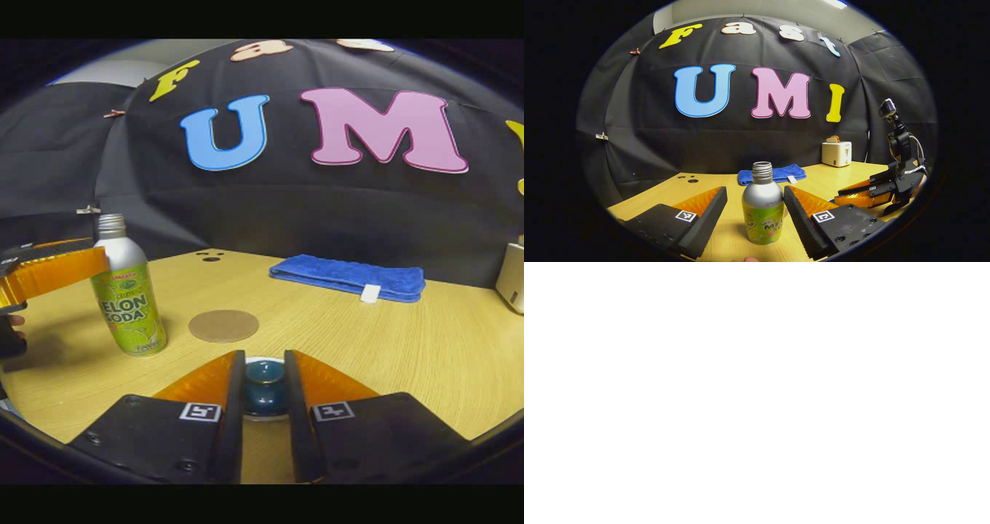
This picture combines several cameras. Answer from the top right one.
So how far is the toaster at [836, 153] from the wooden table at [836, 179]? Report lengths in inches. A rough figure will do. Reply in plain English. 11 inches or so.
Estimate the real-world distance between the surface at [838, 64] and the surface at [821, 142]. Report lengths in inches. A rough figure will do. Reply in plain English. ~34 inches
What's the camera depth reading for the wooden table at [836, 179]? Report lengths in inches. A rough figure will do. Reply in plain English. The camera is 17 inches from the wooden table at [836, 179].
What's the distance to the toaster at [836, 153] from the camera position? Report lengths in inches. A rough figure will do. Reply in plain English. Close to 26 inches.
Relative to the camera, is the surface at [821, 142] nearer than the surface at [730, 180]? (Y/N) N
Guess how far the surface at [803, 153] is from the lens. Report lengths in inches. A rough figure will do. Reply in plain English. Maybe 28 inches.
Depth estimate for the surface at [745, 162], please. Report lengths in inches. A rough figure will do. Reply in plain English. 24 inches.
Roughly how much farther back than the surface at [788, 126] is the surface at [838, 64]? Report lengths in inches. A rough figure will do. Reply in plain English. The surface at [838, 64] is farther by 6 inches.
